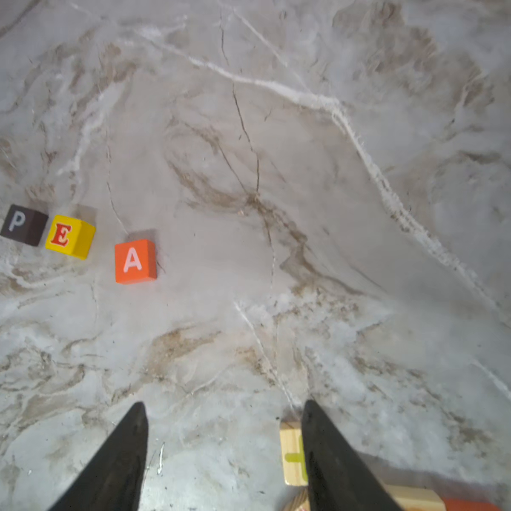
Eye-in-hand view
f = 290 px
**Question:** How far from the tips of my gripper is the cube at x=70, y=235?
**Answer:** 20.3 cm

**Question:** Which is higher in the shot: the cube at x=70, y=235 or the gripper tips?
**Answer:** the cube at x=70, y=235

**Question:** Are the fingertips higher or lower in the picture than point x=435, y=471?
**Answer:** higher

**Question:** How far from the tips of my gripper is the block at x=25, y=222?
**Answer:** 25.1 cm

